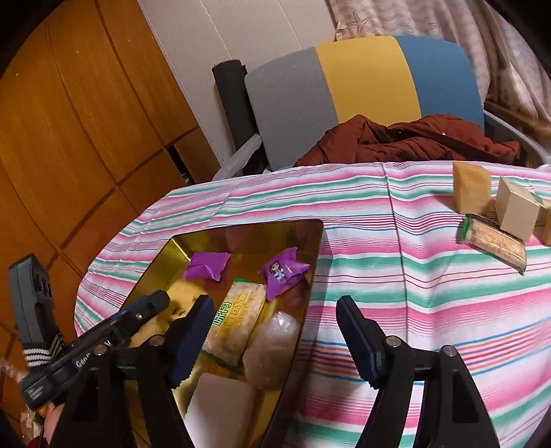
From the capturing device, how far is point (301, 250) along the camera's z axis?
262mm

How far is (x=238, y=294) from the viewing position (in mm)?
235

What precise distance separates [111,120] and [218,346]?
3.494ft

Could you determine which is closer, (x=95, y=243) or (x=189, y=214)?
(x=189, y=214)

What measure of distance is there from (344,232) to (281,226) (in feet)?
0.271

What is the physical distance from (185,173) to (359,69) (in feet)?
3.440

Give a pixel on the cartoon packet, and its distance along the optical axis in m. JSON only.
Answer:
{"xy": [282, 272], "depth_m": 0.218}

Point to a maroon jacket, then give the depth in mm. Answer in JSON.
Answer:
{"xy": [406, 141], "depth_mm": 396}

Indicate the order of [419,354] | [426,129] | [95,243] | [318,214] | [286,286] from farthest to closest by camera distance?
[95,243] > [426,129] > [318,214] > [286,286] > [419,354]

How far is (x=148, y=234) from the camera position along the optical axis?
546 mm

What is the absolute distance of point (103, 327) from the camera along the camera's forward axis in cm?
9.7

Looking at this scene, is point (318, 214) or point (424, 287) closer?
point (424, 287)

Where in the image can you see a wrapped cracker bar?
(492, 241)

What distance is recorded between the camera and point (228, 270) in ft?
0.980

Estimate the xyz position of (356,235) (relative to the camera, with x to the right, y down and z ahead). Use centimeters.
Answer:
(10.3, -0.7, 25.1)

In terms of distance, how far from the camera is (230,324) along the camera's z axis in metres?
0.202

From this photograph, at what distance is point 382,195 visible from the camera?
11.37 inches

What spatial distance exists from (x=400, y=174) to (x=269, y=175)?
290 mm

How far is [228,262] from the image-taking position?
1.021ft

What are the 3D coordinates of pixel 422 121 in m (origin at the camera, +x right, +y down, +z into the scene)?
(0.395, -0.319, 0.396)
